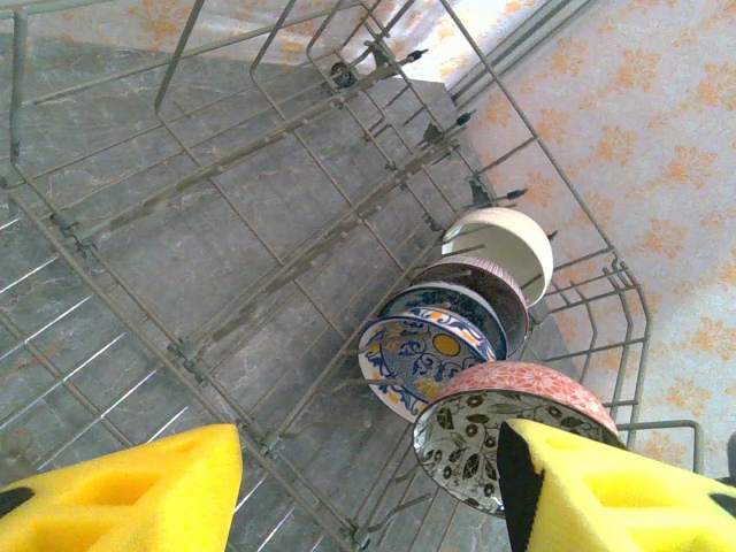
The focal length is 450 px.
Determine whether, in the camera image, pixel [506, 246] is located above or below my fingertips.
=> above
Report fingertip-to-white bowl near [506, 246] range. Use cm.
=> 37.4 cm
